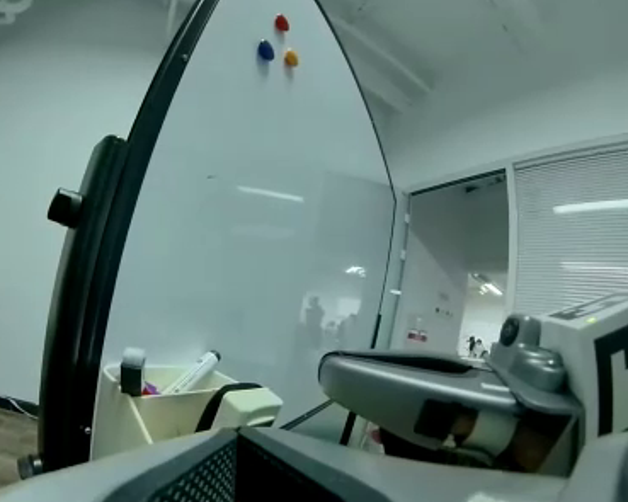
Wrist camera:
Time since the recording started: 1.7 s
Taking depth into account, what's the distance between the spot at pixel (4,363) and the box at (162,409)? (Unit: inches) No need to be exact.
72 in
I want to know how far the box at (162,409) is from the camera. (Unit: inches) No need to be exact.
5 in
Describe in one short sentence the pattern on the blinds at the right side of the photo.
The blinds have a pattern of thin, closely spaced horizontal lines.
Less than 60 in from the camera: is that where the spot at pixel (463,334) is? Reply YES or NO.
NO
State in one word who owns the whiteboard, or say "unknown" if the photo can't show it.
Unknown
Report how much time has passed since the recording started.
1.7 seconds
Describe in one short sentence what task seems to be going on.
The gripper seems to be working near a whiteboard, perhaps to handle the markers or eraser in its holder, though the exact task isn't clear.
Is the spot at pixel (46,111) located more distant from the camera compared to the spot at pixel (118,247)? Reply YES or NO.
YES
